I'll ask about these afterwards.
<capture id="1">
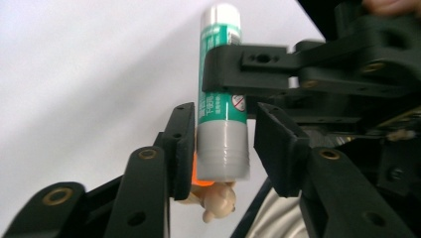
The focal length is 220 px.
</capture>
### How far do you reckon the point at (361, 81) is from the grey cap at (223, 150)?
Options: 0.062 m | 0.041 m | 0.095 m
0.062 m

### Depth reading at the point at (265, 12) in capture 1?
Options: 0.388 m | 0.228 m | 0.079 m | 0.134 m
0.388 m

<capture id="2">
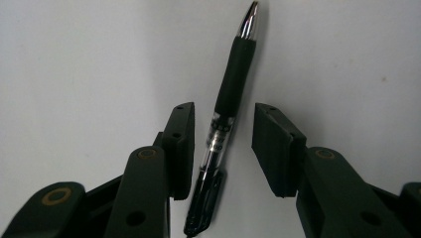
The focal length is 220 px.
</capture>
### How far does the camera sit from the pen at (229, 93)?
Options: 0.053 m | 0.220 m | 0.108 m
0.108 m

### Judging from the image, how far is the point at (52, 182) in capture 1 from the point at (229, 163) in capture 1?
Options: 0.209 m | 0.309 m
0.209 m

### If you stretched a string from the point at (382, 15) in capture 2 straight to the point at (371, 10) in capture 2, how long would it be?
0.005 m

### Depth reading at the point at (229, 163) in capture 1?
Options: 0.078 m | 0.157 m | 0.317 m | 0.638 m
0.078 m

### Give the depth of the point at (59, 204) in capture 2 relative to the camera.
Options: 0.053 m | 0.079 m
0.053 m

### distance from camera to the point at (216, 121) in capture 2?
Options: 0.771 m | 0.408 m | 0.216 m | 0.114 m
0.114 m

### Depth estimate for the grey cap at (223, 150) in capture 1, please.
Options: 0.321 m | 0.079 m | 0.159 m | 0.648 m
0.079 m

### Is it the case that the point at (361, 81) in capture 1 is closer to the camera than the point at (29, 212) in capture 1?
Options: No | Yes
No

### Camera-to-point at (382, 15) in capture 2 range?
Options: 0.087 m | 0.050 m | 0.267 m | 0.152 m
0.087 m

